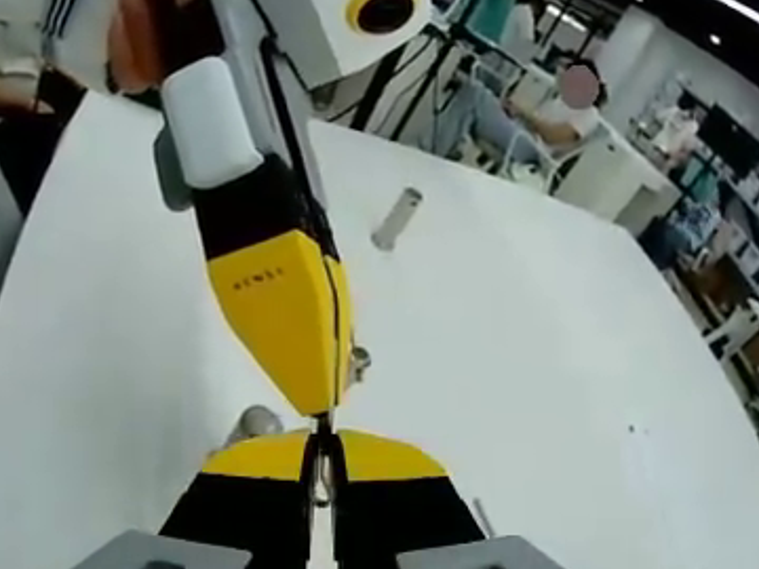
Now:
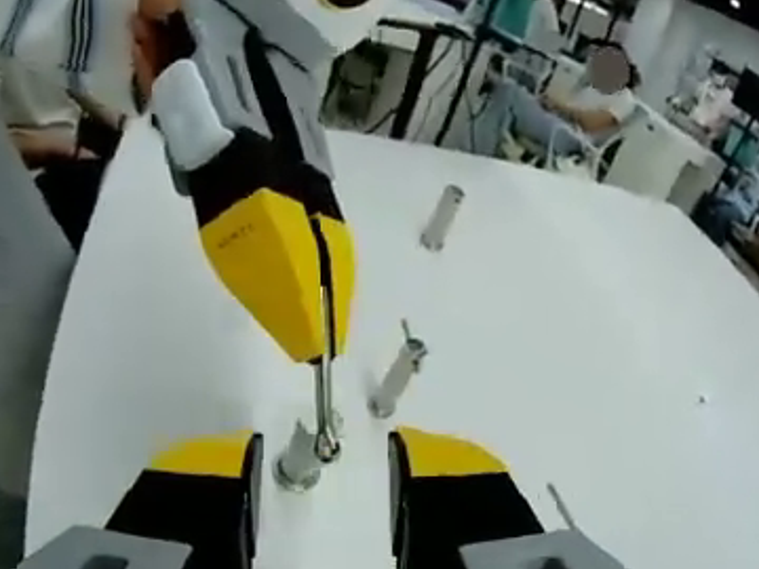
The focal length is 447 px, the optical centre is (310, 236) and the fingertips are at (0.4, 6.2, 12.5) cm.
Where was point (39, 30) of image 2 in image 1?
out of view
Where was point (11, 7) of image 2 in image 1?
out of view
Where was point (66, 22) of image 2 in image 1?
out of view
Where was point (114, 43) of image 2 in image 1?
[99, 8]
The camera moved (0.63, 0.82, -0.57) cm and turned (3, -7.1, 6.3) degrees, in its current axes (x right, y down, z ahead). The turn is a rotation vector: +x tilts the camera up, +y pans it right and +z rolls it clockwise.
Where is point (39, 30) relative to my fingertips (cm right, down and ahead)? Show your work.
Match in image 1: out of view, so can't triangulate
Depth ≈ 19.3 cm
Right of the camera ≈ -14.9 cm
Down from the camera ≈ -11.4 cm
From the fingertips = (right, down, depth) - fingertips = (-14.9, -11.4, 19.3) - (0.4, 6.2, 12.5) = (-15.3, -17.6, 6.8) cm
Between the fingers? no
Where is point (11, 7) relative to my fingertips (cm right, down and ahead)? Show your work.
Match in image 1: out of view, so can't triangulate
Depth ≈ 18.6 cm
Right of the camera ≈ -17.0 cm
Down from the camera ≈ -13.0 cm
From the fingertips = (right, down, depth) - fingertips = (-17.0, -13.0, 18.6) - (0.4, 6.2, 12.5) = (-17.4, -19.2, 6.1) cm
Between the fingers? no
